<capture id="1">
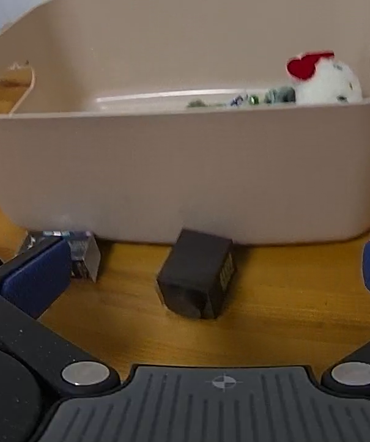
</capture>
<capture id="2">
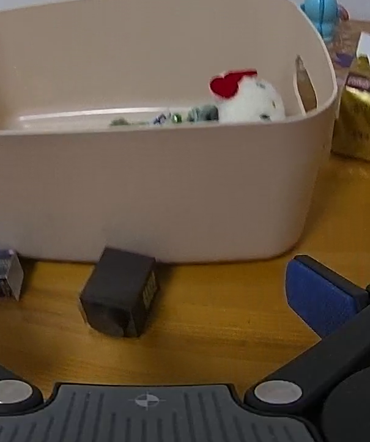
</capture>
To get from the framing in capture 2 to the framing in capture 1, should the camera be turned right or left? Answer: left
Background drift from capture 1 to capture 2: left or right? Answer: left
